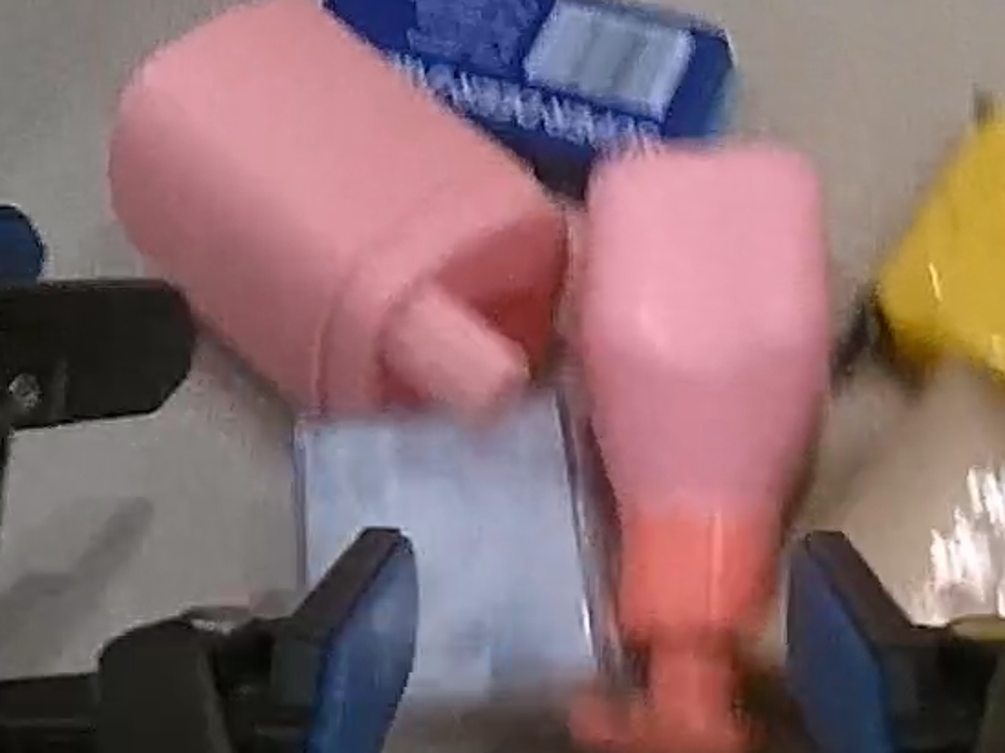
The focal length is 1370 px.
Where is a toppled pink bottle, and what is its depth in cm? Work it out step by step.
Pixel: (705, 286)
Edges: (599, 454), (808, 454)
Size in pixels = 808 − 599 = 209 px
Actual size ≈ 3.3 cm
Depth = focal length × actual size / size in pixels = 1370 × 3.3 / 209 = 21.6 cm
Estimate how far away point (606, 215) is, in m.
0.229
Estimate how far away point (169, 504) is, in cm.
25.0
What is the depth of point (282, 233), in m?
0.220
